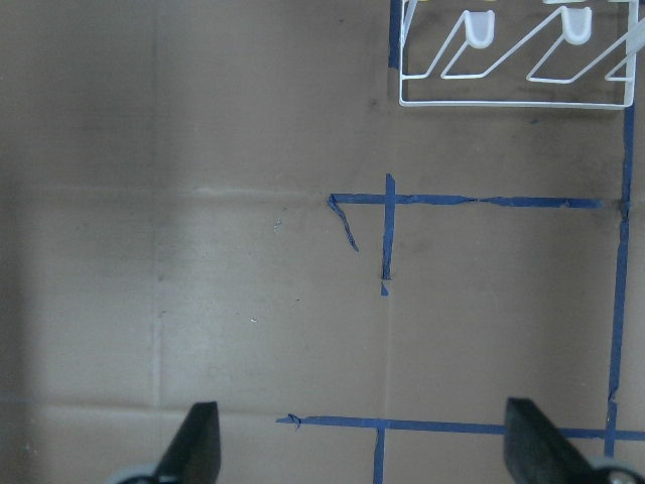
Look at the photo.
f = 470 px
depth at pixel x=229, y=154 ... 50 centimetres
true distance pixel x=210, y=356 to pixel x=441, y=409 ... 26 centimetres
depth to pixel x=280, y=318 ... 51 centimetres
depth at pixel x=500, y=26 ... 48 centimetres
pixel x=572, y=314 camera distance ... 49 centimetres
